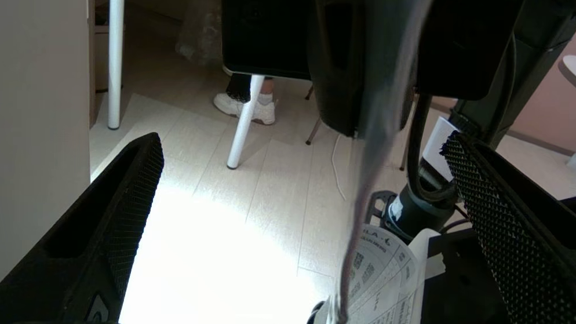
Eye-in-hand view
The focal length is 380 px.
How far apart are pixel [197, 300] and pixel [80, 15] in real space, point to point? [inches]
About 33 inches.
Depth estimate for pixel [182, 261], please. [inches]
About 43 inches.
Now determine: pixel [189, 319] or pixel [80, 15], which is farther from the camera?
Pixel [189, 319] is more distant.
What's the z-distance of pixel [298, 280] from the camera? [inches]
About 46 inches.
